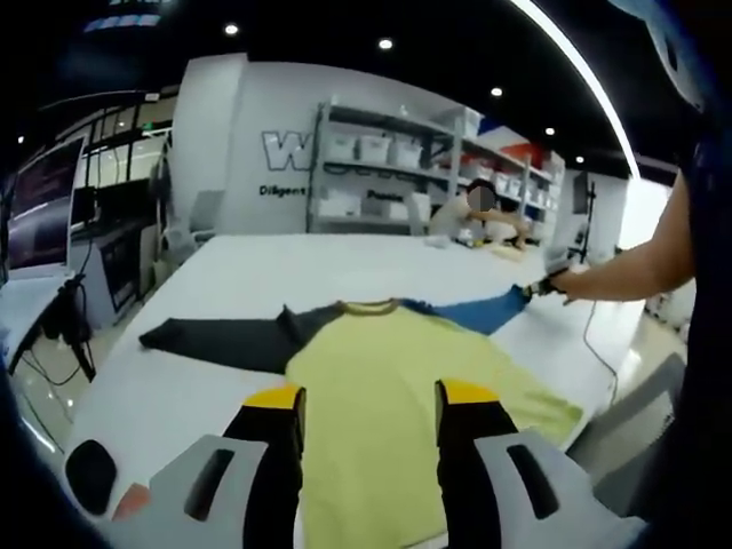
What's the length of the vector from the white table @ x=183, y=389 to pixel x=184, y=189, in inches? 95.7 inches
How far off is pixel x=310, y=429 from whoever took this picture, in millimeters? 212 millimeters
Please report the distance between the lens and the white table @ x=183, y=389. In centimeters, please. 21.6 centimeters
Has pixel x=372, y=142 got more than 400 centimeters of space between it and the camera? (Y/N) N
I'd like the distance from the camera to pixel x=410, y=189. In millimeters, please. 3040 millimeters
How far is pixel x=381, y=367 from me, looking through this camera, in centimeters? 32.2 centimeters
